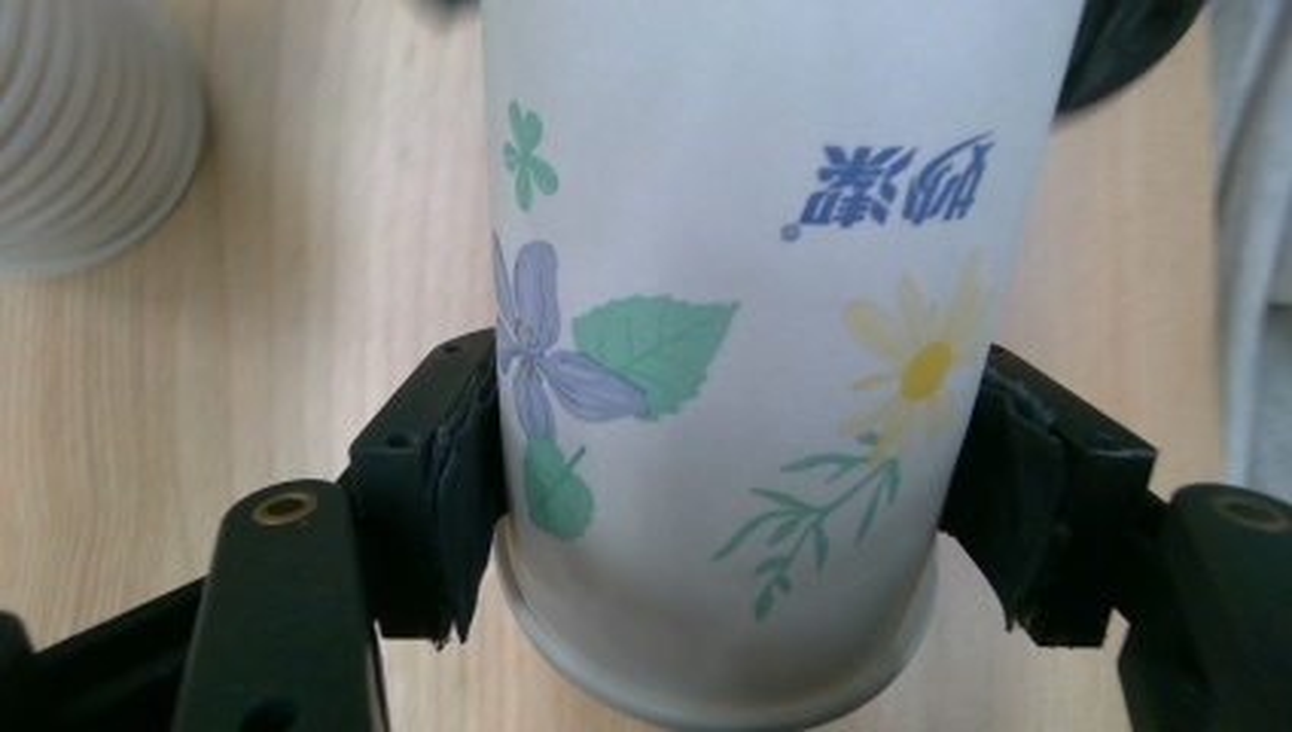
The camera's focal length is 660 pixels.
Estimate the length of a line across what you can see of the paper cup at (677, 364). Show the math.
Actual span ~ 5.1 cm
Edge pixels: (501, 364), (979, 364)
Span in the image = 979 - 501 = 478 px
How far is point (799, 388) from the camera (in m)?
0.062
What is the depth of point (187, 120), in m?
0.149
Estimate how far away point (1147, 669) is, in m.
0.067
